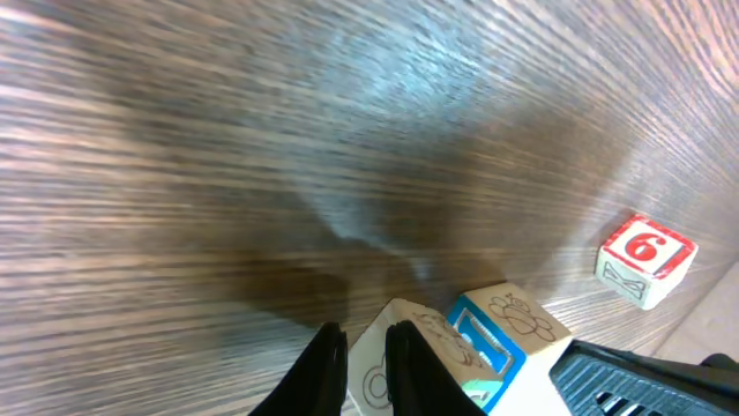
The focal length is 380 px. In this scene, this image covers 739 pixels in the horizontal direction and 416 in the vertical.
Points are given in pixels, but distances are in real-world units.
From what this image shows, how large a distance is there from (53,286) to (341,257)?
52 mm

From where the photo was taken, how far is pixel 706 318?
649mm

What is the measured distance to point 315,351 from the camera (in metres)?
0.075

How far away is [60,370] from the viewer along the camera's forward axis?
0.212ft

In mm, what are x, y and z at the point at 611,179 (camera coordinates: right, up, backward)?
(98, 12, -151)

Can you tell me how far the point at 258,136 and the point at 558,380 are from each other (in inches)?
5.19

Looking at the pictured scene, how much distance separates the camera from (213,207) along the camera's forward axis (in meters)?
0.064

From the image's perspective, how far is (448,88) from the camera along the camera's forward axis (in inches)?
3.11

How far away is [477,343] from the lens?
12.2 centimetres

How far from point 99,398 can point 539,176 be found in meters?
0.126

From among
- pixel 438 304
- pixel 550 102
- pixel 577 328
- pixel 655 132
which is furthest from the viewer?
pixel 577 328

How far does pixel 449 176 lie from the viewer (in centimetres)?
9.4

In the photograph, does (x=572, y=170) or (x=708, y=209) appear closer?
(x=572, y=170)

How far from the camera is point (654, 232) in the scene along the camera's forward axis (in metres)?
0.182

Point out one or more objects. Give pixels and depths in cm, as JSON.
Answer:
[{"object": "white cube", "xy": [646, 257], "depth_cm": 17.7}]

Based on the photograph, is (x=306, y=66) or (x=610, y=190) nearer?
(x=306, y=66)

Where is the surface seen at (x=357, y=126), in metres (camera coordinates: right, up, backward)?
(-0.002, 0.016, -0.072)
